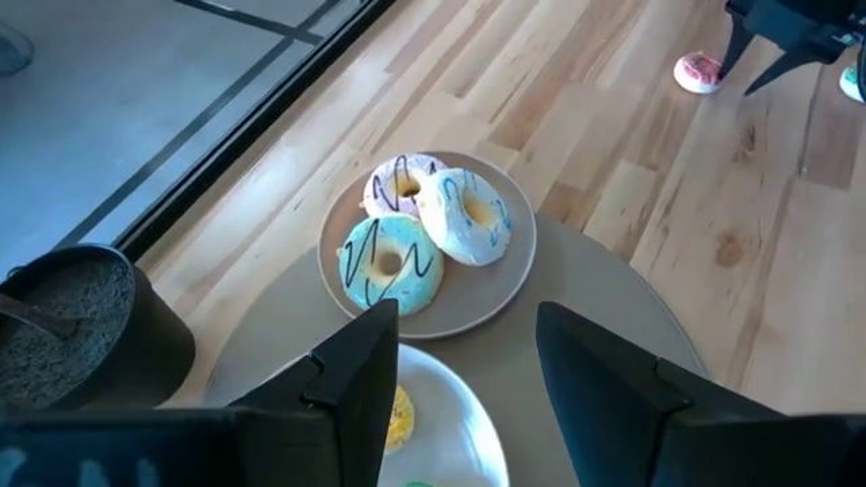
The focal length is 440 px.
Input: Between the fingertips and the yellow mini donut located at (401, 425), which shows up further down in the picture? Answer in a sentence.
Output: In the picture, the yellow mini donut located at (401, 425) appears further down.
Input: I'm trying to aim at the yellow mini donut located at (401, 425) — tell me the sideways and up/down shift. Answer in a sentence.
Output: The gripper is lined up with the yellow mini donut located at (401, 425) once it moves 1.3 in to the left and 6.2 in down.
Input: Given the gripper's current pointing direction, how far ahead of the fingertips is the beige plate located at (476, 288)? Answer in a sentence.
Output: The beige plate lies ahead of the gripper tips, along the gripper axis, by 9.0 in.
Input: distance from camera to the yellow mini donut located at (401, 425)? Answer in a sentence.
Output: The yellow mini donut located at (401, 425) appears at a camera distance of 11.6 in.
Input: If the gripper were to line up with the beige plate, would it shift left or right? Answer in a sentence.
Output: To bring the tool in line with the beige plate, nudge it right.
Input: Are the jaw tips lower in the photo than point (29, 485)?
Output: No.
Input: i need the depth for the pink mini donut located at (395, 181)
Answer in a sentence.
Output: The scene depth at the pink mini donut located at (395, 181) is 15.6 in.
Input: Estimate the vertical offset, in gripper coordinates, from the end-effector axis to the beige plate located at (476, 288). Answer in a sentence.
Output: The up/down offset of the beige plate located at (476, 288) from the tool axis, in the gripper frame, is 3.9 in down.
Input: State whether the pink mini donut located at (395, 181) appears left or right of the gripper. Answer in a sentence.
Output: The lateral correction needed for the pink mini donut located at (395, 181) is to the left.
